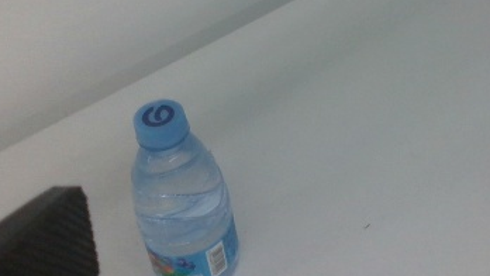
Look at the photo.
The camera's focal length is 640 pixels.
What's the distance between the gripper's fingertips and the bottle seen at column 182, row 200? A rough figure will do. around 12 in
